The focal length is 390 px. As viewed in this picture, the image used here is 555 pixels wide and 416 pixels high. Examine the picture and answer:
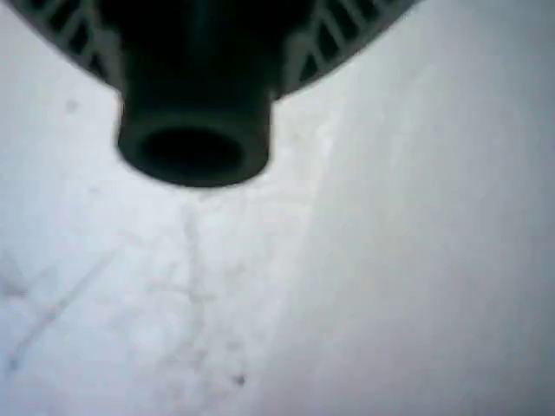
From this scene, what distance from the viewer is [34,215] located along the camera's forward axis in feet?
0.71

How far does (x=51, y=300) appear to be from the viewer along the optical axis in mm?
239

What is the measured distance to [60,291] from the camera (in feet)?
0.78

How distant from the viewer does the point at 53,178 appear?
0.689 feet

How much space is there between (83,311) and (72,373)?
0.172 feet

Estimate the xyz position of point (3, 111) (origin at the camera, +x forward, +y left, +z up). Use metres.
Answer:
(0.196, 0.142, 0.049)

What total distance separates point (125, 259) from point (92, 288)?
0.098 ft

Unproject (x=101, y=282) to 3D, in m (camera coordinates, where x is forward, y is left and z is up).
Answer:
(0.235, 0.112, -0.045)

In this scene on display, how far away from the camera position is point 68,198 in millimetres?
214

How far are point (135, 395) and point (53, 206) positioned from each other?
0.463 feet

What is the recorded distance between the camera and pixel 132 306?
242 millimetres

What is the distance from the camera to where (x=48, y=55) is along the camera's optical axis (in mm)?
187

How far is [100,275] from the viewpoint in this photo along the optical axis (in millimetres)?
234
